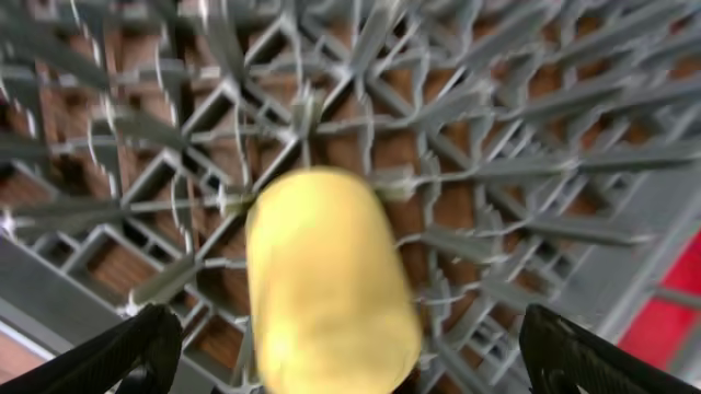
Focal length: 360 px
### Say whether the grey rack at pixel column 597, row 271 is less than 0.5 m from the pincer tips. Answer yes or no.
Yes

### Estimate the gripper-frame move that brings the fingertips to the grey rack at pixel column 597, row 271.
Right: 0.162 m, down: 0.073 m, forward: 0.116 m

